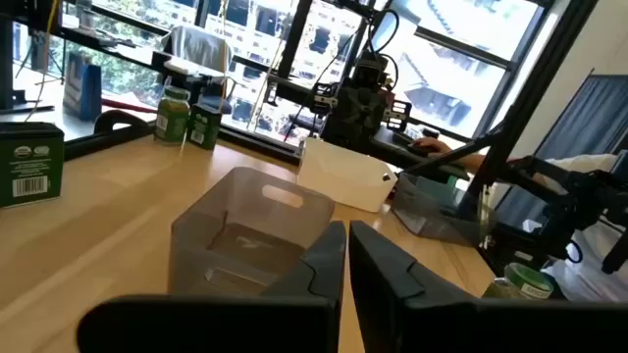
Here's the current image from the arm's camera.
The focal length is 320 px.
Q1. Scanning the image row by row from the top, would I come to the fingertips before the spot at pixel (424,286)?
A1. Yes

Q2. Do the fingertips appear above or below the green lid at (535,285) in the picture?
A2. Above

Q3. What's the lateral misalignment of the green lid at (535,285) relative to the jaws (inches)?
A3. Right: 8.7 in

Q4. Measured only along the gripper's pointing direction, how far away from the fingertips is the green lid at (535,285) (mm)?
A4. 179 mm

